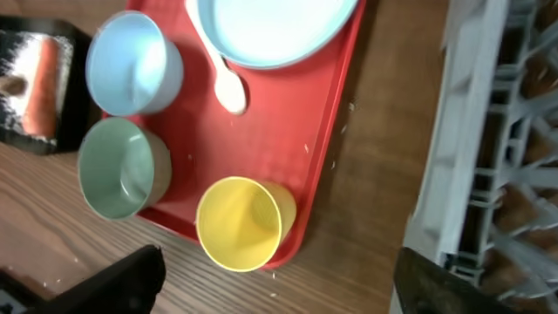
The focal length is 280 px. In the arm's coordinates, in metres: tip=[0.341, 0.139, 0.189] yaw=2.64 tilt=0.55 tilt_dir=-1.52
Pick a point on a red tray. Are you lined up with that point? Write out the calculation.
Red tray: pixel (266, 144)
Where the gripper would land: (338, 197)
Offset right in the picture ≈ -0.077 m
Offset up in the picture ≈ 0.055 m
Picture right, in the arm's axes = (cos(yaw), sin(yaw)) = (cos(2.64), sin(2.64)) = (-0.877, 0.481)
Picture up, in the arm's axes = (-sin(yaw), cos(yaw)) = (-0.481, -0.877)
Move = offset right * picture right + offset up * picture up = -0.077 * (-0.877, 0.481) + 0.055 * (-0.481, -0.877) = (0.041, -0.085) m
New position = tip + move = (0.341, 0.139) + (0.041, -0.085) = (0.382, 0.054) m
Distance to move = sqrt(0.041^2 + (-0.085)^2) = 0.094 m
Lined up (within 0.02 m)? 0.094 >= 0.02, so no
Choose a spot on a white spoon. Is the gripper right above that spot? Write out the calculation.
White spoon: pixel (229, 88)
Where the gripper would land: (338, 197)
Offset right in the picture ≈ -0.121 m
Offset up in the picture ≈ 0.118 m
Picture right, in the arm's axes = (cos(yaw), sin(yaw)) = (cos(2.64), sin(2.64)) = (-0.877, 0.481)
Picture up, in the arm's axes = (-sin(yaw), cos(yaw)) = (-0.481, -0.877)
Move = offset right * picture right + offset up * picture up = -0.121 * (-0.877, 0.481) + 0.118 * (-0.481, -0.877) = (0.049, -0.162) m
New position = tip + move = (0.341, 0.139) + (0.049, -0.162) = (0.390, -0.023) m
Distance to move = sqrt(0.049^2 + (-0.162)^2) = 0.169 m
Lined up (within 0.02 m)? 0.169 >= 0.02, so no
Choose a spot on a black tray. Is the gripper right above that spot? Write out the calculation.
Black tray: pixel (78, 108)
Where the gripper would land: (338, 197)
Offset right in the picture ≈ -0.352 m
Offset up in the picture ≈ 0.109 m
Picture right, in the arm's axes = (cos(yaw), sin(yaw)) = (cos(2.64), sin(2.64)) = (-0.877, 0.481)
Picture up, in the arm's axes = (-sin(yaw), cos(yaw)) = (-0.481, -0.877)
Move = offset right * picture right + offset up * picture up = -0.352 * (-0.877, 0.481) + 0.109 * (-0.481, -0.877) = (0.256, -0.265) m
New position = tip + move = (0.341, 0.139) + (0.256, -0.265) = (0.597, -0.126) m
Distance to move = sqrt(0.256^2 + (-0.265)^2) = 0.368 m
Lined up (within 0.02 m)? 0.368 >= 0.02, so no
